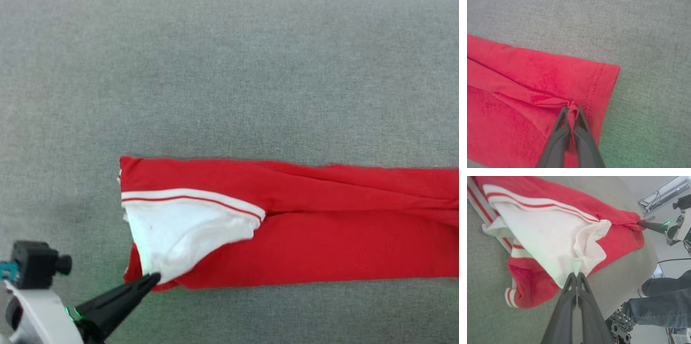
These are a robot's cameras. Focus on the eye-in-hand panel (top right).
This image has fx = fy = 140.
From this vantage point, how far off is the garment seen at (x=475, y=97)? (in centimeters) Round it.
~14cm

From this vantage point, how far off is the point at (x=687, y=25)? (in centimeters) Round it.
~13cm

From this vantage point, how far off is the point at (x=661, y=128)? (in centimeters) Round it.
~12cm

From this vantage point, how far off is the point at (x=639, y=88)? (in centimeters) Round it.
~13cm

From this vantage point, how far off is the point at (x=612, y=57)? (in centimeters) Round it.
~13cm

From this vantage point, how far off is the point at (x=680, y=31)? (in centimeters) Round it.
~13cm

